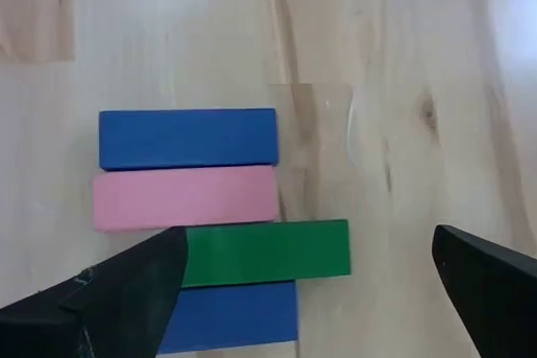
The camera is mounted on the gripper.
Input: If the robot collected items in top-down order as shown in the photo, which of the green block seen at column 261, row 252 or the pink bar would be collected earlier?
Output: the pink bar
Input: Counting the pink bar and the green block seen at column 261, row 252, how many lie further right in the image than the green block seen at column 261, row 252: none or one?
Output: none
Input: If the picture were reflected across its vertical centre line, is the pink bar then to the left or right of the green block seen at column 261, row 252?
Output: right
